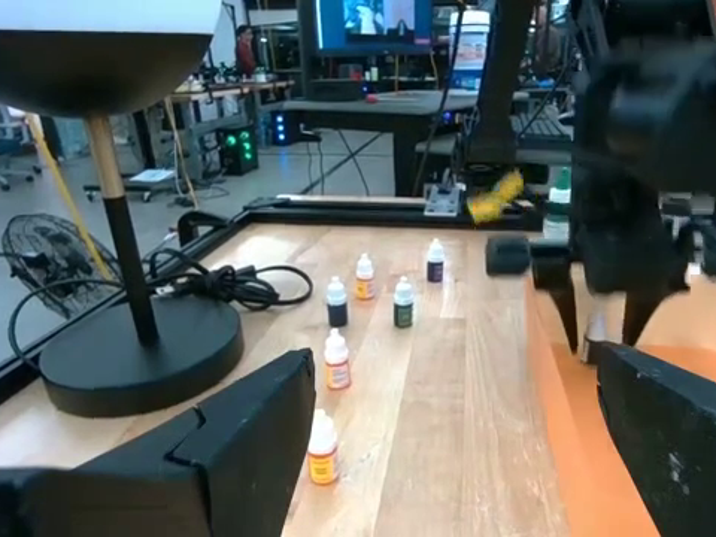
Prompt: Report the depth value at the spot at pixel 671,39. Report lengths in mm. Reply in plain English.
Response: It's about 275 mm away.

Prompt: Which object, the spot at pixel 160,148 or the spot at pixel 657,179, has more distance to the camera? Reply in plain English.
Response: The spot at pixel 160,148 is more distant.

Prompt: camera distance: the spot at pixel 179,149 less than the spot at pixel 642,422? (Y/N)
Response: N

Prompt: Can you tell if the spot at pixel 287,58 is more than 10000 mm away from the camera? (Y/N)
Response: N

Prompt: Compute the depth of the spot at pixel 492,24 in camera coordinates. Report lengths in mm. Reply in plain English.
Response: Depth: 551 mm.

